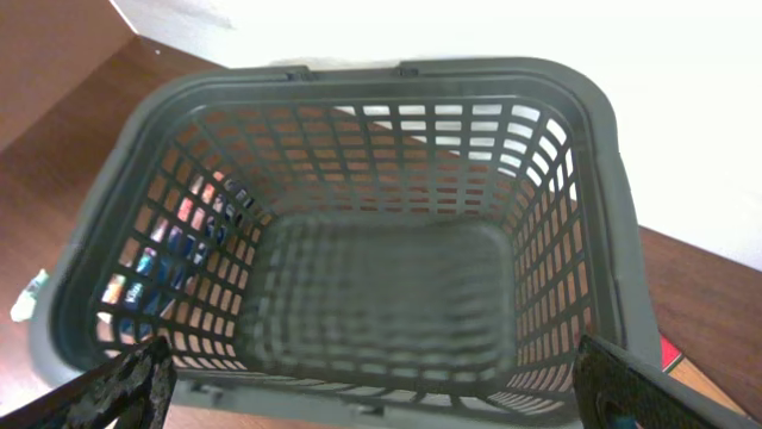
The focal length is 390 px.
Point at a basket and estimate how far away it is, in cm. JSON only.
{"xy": [358, 227], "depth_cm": 56.8}
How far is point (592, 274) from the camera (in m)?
0.271
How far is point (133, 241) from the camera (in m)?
0.374
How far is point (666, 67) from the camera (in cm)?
35.4
